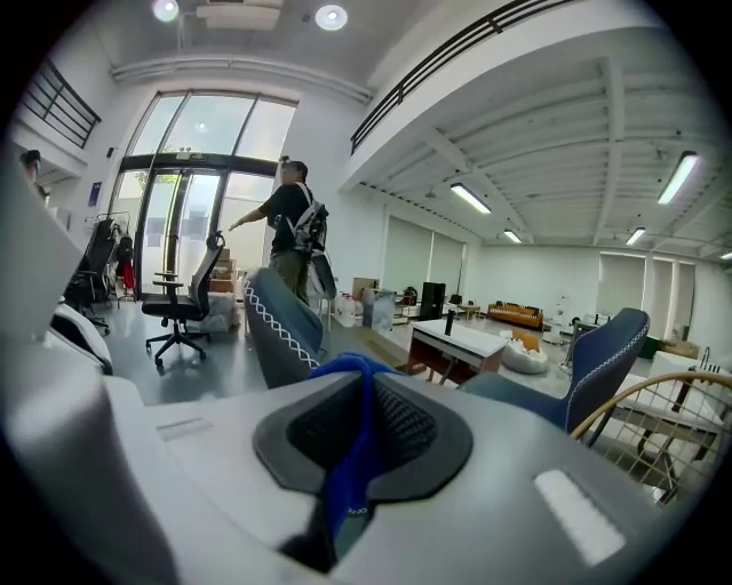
Determine whether the point at (313, 162) is located at a distance greater than 5 metres from the camera.

Nope.

Tell me the distance from the camera to the point at (365, 145). Give it in m. Leave out the unit.

2.05

How far is the point at (313, 162) from the point at (394, 222)? Give it in m. Leave out the unit.

2.11

